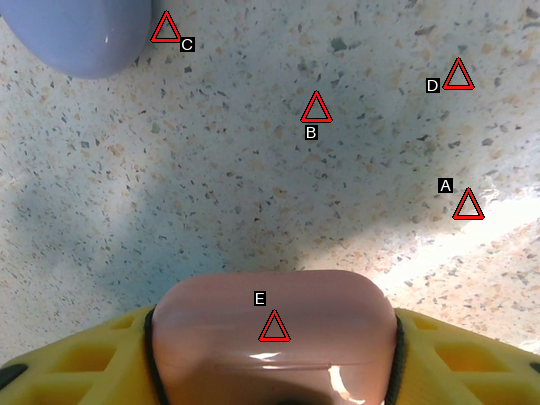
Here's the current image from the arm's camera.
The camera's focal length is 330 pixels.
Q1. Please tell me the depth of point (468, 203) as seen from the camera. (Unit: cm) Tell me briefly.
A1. Maybe 9.7 cm.

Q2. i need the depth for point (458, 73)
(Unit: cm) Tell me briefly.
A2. Close to 8.2 cm.

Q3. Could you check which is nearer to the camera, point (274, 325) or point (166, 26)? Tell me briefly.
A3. Should be point (274, 325).

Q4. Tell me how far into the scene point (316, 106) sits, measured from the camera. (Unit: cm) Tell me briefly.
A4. Looks like 9.8 cm.

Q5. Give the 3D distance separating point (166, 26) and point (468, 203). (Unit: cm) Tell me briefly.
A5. Close to 10.7 cm.

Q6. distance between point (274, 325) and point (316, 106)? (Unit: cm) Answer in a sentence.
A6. I get 6.3 cm.

